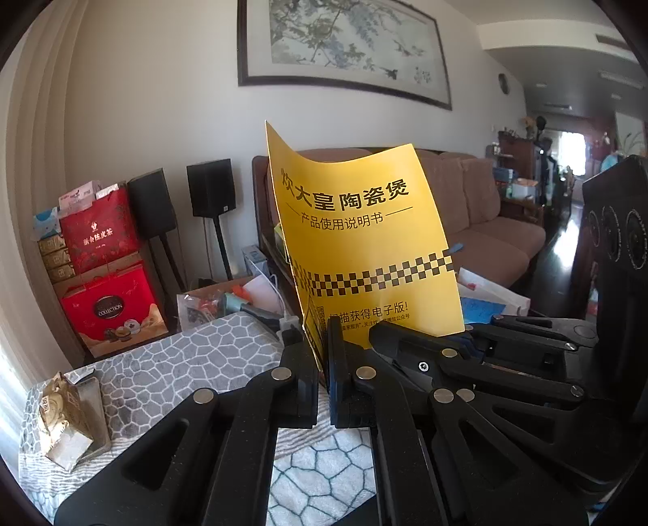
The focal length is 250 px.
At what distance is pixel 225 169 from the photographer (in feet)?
2.975

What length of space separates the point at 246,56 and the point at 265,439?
1390 mm

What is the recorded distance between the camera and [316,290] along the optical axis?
12.9 centimetres

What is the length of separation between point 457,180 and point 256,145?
1214 mm

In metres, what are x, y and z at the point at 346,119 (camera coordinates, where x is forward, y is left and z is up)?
(1.250, -0.136, 0.794)

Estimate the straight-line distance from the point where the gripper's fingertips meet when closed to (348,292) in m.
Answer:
0.023

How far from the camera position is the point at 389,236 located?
14.1 centimetres

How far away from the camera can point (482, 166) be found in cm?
149.3

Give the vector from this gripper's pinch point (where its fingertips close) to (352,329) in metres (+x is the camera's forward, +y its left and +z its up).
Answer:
(0.000, -0.017, -0.002)

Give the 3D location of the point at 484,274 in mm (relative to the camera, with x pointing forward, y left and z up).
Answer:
(903, -689, -60)

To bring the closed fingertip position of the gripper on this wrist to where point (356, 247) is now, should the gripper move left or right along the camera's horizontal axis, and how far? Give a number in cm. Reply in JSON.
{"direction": "right", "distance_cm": 2.0}

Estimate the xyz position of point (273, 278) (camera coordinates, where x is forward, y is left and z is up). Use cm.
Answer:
(90.1, 17.4, -6.3)

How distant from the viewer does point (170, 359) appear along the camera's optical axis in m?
0.341

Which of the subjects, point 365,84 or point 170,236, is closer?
point 170,236

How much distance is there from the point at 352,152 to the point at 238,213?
641 millimetres

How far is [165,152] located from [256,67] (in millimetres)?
609

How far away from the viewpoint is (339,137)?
4.160ft

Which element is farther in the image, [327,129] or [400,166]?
[327,129]

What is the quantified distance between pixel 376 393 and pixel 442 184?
5.004 feet

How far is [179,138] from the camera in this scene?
2.938ft

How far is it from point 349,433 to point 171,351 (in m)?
0.323

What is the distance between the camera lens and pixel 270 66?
962 millimetres

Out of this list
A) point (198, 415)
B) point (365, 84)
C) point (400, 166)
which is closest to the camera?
point (198, 415)

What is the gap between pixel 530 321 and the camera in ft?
0.351

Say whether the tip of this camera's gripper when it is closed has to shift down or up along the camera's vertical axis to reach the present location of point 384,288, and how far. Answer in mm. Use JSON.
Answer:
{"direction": "up", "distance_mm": 20}

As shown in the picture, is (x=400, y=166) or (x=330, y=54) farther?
(x=330, y=54)

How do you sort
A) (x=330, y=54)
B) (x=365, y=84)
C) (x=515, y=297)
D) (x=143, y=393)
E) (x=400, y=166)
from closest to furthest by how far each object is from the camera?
(x=400, y=166) < (x=143, y=393) < (x=515, y=297) < (x=330, y=54) < (x=365, y=84)
